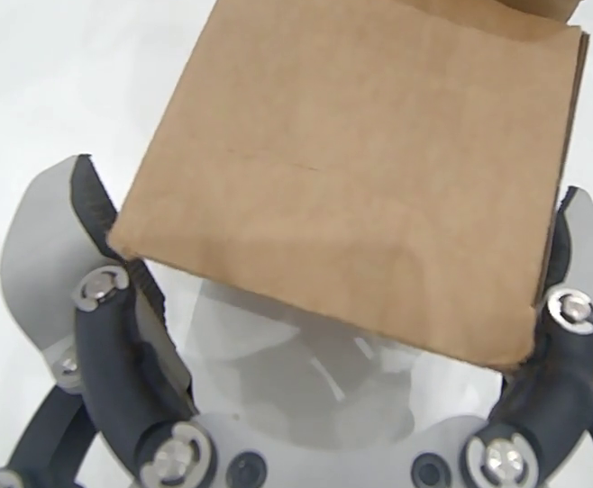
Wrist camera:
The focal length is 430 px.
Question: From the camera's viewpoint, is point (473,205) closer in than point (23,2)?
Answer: yes

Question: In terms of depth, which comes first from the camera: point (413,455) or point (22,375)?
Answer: point (413,455)

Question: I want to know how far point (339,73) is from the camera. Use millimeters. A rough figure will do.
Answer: 91mm

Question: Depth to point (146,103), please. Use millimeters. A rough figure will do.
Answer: 179mm

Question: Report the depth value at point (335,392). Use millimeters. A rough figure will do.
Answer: 152mm

